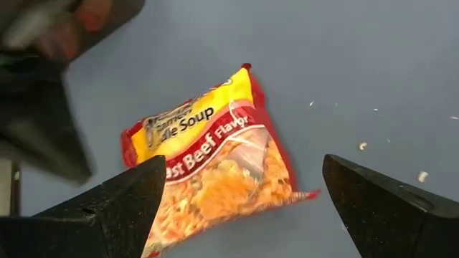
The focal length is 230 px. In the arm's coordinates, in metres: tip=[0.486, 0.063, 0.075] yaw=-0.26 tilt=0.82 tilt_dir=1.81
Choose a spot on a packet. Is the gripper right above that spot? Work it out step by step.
Packet: at (214, 168)
Spot straight below the gripper: (277, 179)
Offset right in the image ~ -0.036 m
Offset up in the image ~ 0.008 m
Image right, in the arm's axes = (cos(yaw), sin(yaw)) = (cos(-0.26), sin(-0.26)) = (0.966, -0.257)
Image up, in the arm's axes = (-sin(yaw), cos(yaw)) = (0.257, 0.966)
Move = offset right * image right + offset up * image up = -0.036 * (0.966, -0.257) + 0.008 * (0.257, 0.966) = (-0.033, 0.017) m
Target = tip + move = (0.486, 0.063) + (-0.033, 0.017) = (0.453, 0.080) m
Distance to move = sqrt((-0.033)**2 + 0.017**2) = 0.037 m
Lined up (within 0.02 m)? 0.037 >= 0.02, so no
